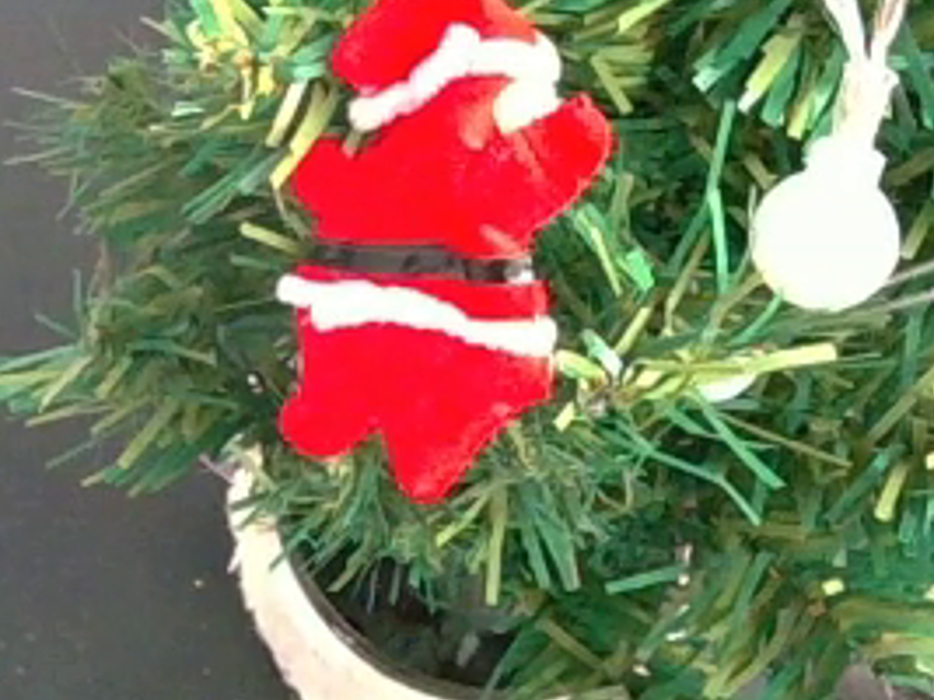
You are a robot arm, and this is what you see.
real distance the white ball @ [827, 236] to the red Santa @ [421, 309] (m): 0.04
